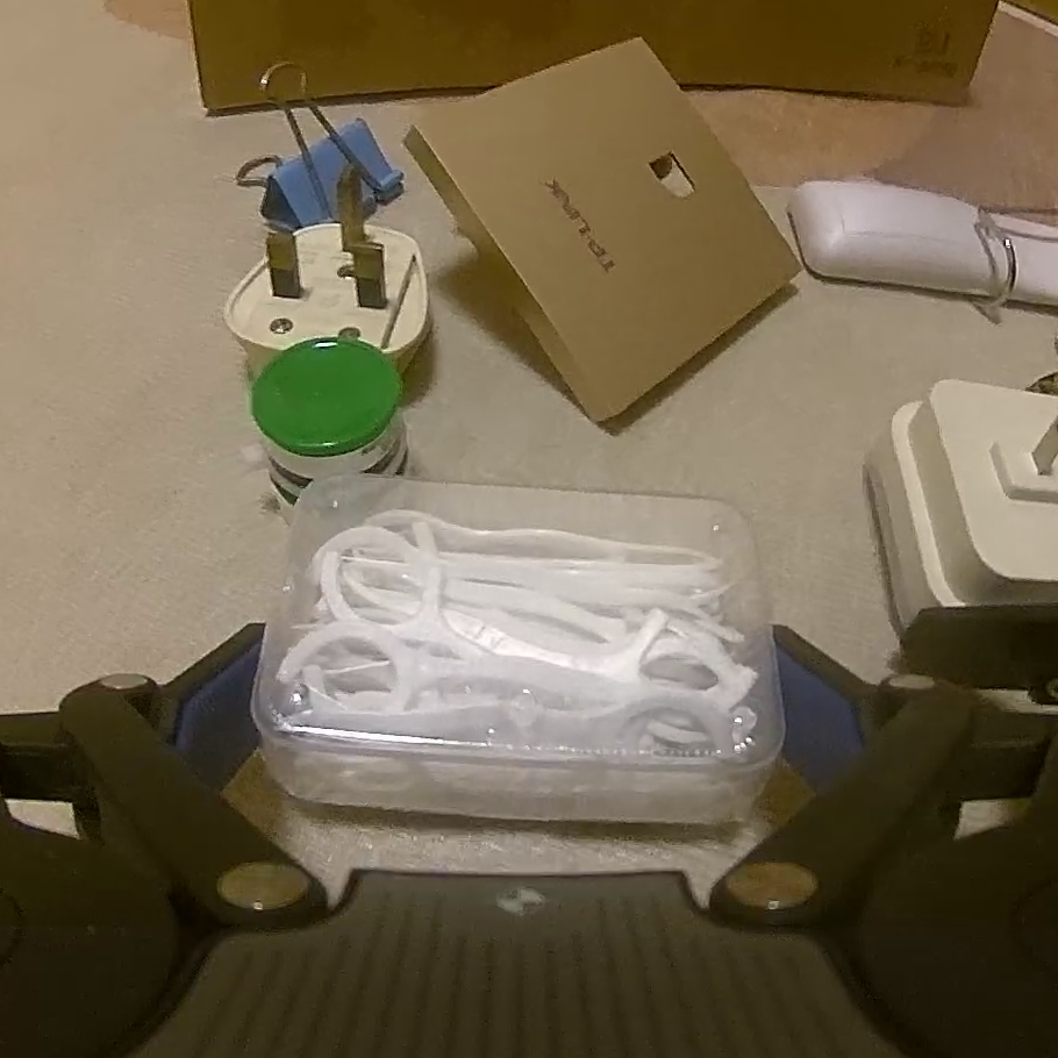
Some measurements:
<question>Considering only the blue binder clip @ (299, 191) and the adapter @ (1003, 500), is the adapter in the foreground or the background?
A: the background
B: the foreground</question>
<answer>B</answer>
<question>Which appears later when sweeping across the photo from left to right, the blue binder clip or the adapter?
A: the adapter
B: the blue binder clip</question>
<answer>A</answer>
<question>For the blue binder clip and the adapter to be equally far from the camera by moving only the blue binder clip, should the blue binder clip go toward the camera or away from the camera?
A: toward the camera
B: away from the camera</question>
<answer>A</answer>
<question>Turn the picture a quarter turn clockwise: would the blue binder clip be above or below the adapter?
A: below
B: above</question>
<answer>B</answer>
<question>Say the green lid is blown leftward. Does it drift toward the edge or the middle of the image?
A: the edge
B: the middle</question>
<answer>A</answer>
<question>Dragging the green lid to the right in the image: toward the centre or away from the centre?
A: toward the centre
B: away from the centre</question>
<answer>A</answer>
